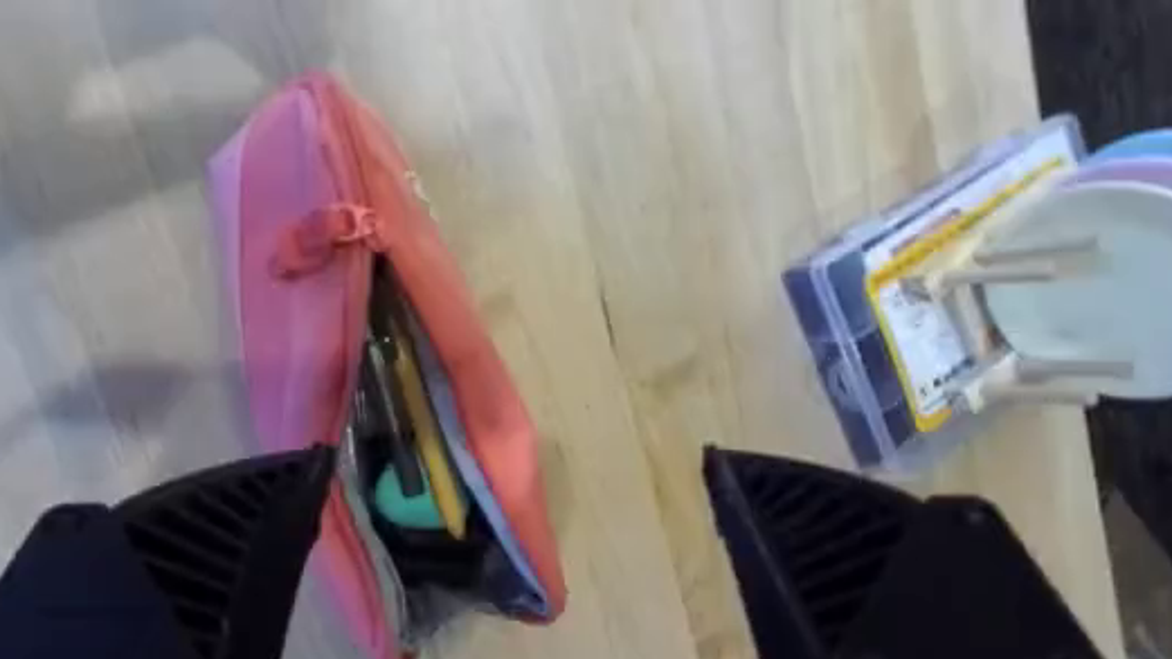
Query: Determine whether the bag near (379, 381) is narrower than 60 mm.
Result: no
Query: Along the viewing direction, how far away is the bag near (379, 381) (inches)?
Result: 13.1
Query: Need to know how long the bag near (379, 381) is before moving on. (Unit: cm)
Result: 22.2
